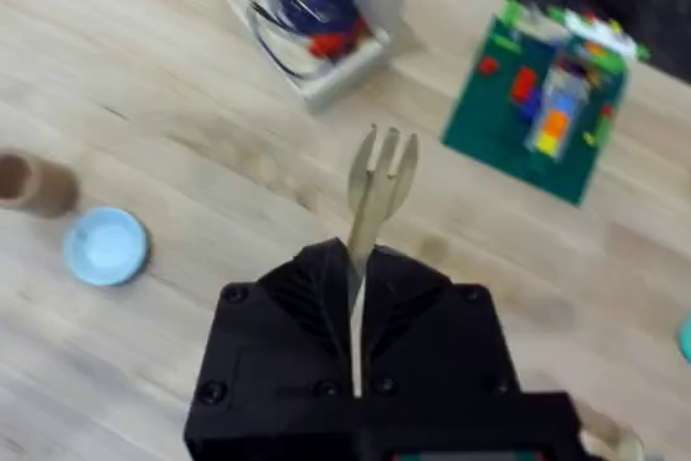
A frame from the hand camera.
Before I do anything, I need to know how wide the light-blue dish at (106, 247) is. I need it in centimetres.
9 centimetres
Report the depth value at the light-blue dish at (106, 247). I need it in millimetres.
478 millimetres
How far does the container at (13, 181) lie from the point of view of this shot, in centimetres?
46 centimetres
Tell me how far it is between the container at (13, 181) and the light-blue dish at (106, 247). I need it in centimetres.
11 centimetres
